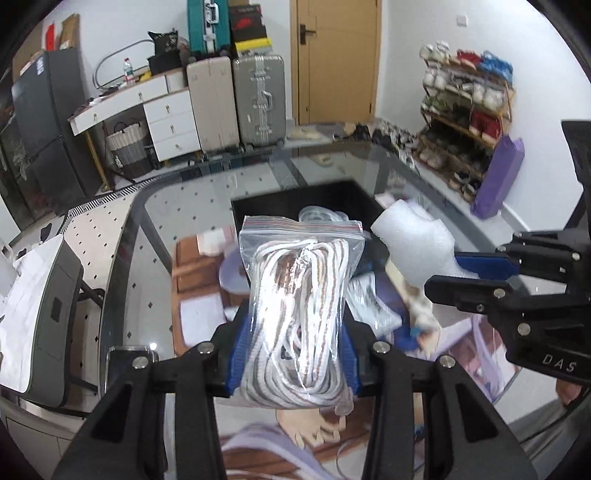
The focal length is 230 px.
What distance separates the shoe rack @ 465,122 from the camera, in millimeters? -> 975
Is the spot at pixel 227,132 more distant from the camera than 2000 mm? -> no
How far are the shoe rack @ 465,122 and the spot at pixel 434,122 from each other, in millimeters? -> 399
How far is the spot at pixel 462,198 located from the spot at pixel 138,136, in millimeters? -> 2329
